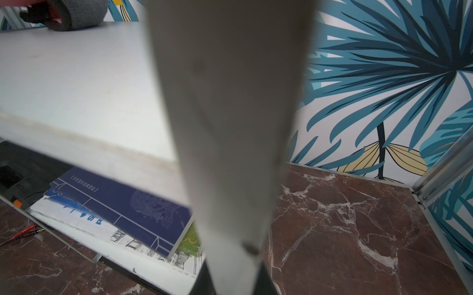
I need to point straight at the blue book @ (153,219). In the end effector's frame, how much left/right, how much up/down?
Left by 83 millimetres; down by 55 millimetres.

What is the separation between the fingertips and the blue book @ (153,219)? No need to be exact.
116 millimetres.

